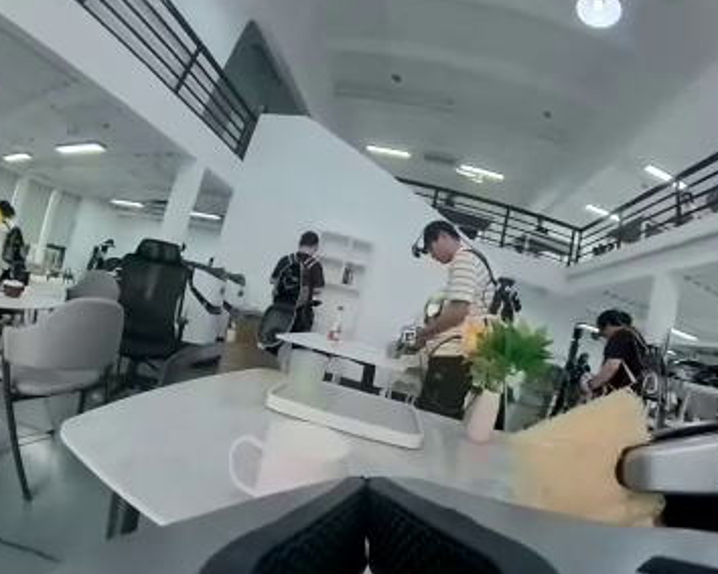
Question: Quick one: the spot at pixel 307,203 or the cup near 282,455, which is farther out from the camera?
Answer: the spot at pixel 307,203

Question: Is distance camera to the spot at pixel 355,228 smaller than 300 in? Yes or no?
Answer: yes

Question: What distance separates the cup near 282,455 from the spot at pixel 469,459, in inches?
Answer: around 16.4 in

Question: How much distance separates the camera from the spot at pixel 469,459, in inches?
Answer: around 19.8 in

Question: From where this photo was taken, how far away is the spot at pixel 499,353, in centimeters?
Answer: around 60.2 cm

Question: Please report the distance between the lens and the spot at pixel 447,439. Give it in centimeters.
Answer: around 59.3 cm

